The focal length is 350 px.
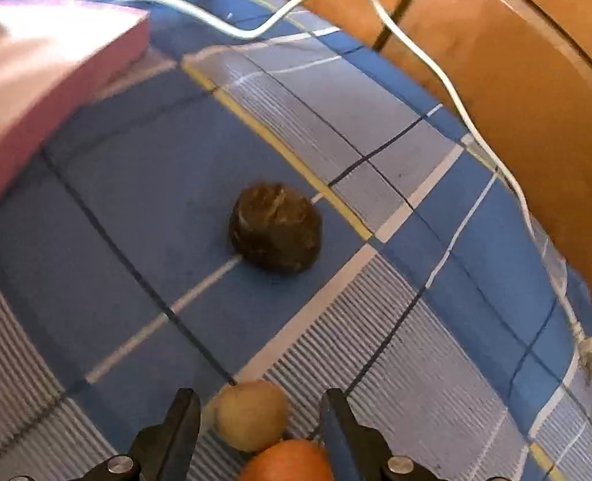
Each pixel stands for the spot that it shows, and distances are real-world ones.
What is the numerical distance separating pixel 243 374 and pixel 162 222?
2.96 inches

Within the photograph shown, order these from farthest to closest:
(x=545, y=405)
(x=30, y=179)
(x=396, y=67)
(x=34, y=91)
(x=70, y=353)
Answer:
1. (x=396, y=67)
2. (x=545, y=405)
3. (x=34, y=91)
4. (x=30, y=179)
5. (x=70, y=353)

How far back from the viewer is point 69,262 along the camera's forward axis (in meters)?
0.123

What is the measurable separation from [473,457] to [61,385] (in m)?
0.205

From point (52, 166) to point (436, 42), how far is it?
1.165 ft

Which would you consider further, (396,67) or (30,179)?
(396,67)

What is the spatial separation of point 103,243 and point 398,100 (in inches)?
10.37

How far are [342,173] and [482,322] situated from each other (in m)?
0.128

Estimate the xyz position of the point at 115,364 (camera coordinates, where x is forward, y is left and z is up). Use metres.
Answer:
(0.111, 0.066, -0.044)

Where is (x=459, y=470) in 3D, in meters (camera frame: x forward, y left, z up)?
(0.143, -0.092, -0.115)

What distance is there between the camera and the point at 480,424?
161 millimetres

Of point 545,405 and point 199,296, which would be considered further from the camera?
point 545,405

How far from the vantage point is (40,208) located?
0.127 m

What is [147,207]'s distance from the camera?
5.89 inches

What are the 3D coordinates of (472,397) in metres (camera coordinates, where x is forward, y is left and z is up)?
(0.168, -0.104, -0.083)

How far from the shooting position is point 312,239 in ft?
0.503

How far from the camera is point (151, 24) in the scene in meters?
0.229

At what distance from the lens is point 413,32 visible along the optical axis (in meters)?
0.314

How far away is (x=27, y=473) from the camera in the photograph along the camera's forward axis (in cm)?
7.5

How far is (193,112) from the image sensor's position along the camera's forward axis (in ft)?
0.623

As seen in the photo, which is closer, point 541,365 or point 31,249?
point 31,249

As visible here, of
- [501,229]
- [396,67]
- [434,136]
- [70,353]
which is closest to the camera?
[70,353]

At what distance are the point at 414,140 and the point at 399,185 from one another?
62 millimetres
